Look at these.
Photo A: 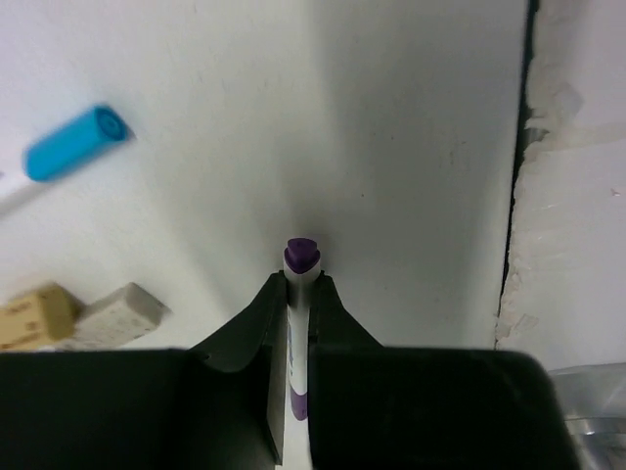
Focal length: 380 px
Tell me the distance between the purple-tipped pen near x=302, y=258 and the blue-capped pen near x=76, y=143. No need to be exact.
3 inches.
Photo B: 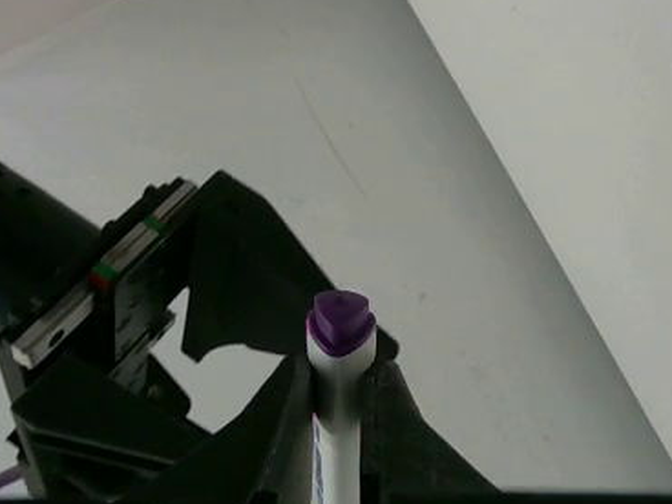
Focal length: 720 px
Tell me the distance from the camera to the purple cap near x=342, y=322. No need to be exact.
5 inches.
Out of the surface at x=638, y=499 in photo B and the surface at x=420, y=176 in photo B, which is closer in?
The surface at x=638, y=499 in photo B.
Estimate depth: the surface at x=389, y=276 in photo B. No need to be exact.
32 inches.
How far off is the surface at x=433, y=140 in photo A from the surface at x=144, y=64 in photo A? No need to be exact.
3 inches.
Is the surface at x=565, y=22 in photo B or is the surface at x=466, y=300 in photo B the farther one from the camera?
The surface at x=466, y=300 in photo B.
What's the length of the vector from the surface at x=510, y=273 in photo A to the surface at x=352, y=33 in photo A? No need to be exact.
4 inches.
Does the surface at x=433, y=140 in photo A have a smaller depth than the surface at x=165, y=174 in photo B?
Yes.
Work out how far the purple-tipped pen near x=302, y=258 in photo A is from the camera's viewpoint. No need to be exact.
5 inches.
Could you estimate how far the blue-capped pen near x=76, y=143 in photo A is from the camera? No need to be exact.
4 inches.
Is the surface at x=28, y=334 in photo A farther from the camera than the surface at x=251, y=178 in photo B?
No.
